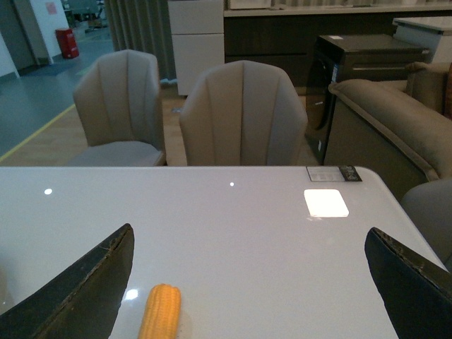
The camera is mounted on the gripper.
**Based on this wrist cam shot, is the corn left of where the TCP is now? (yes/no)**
Yes

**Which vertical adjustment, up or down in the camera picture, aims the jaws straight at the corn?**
Judging by the wrist camera, the tool tip reaches alignment with the corn by moving down.

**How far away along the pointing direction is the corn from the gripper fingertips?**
Moving straight along its axis, the tool tip reaches the level of the corn after 0.162 m.

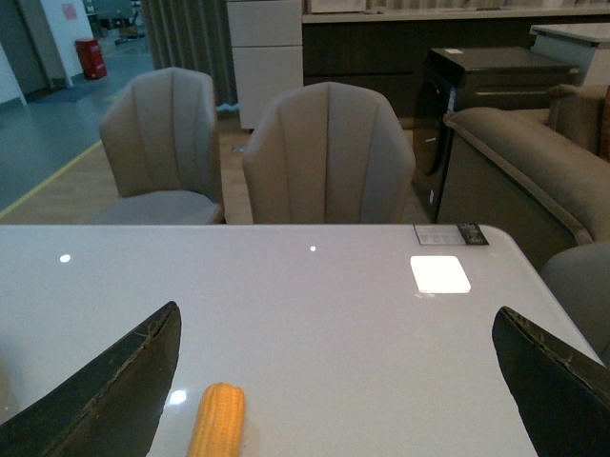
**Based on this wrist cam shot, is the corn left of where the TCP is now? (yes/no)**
Yes

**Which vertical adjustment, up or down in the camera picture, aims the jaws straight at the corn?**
Judging by the wrist camera, the tool tip reaches alignment with the corn by moving down.

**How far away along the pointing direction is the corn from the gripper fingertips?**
Moving straight along its axis, the tool tip reaches the level of the corn after 0.161 m.

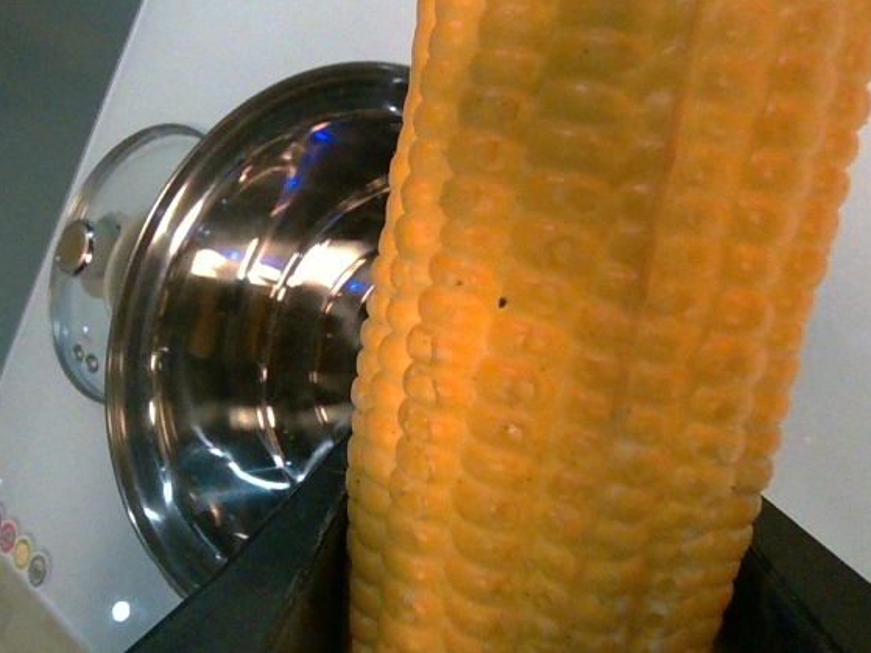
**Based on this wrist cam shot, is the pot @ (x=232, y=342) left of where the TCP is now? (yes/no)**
Yes

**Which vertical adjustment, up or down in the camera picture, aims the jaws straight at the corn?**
Judging by the wrist camera, the tool tip reaches alignment with the corn by moving up.

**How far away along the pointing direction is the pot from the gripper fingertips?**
Moving straight along its axis, the tool tip reaches the level of the pot after 0.218 m.

